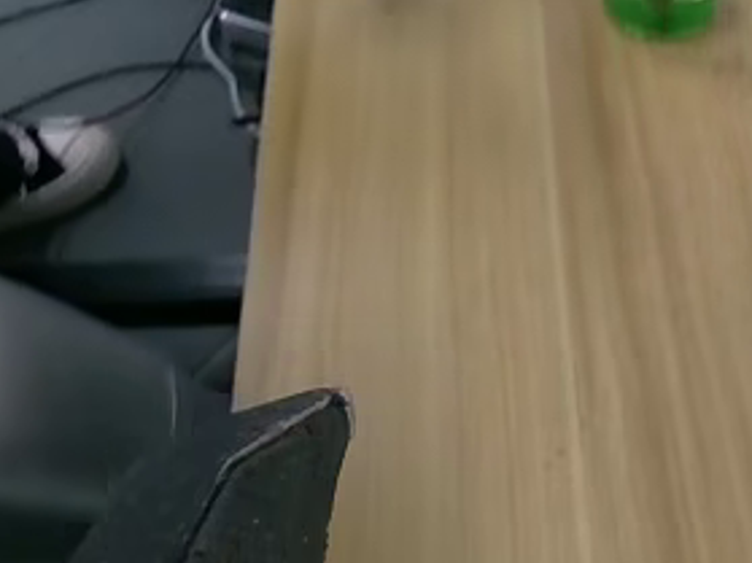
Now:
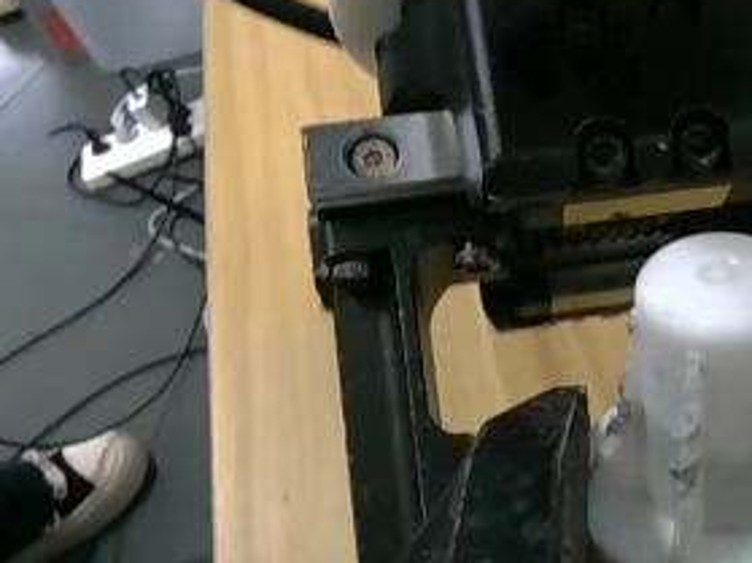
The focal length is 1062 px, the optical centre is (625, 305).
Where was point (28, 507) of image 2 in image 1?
out of view
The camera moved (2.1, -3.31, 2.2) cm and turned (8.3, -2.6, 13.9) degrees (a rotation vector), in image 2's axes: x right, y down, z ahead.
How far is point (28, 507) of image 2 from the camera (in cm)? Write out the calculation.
In image 1: out of view, so can't triangulate
Estimated depth ≈ 102.3 cm
